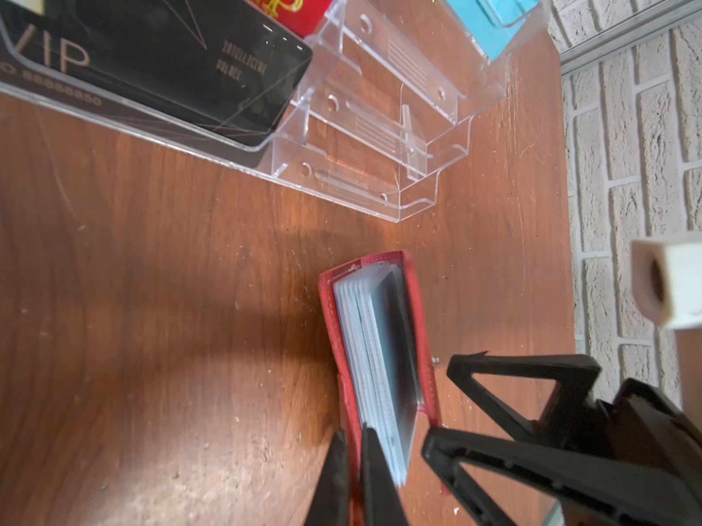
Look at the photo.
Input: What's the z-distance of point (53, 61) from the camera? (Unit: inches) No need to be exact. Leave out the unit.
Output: 4
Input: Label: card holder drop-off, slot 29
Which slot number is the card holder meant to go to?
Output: Slot 29
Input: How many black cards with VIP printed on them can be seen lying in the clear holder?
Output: One
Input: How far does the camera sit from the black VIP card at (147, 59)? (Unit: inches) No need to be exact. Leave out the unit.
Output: 4
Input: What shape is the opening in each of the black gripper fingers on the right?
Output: Roughly triangular
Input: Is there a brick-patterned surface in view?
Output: Yes, there is
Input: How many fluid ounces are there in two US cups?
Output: 16 fluid ounces
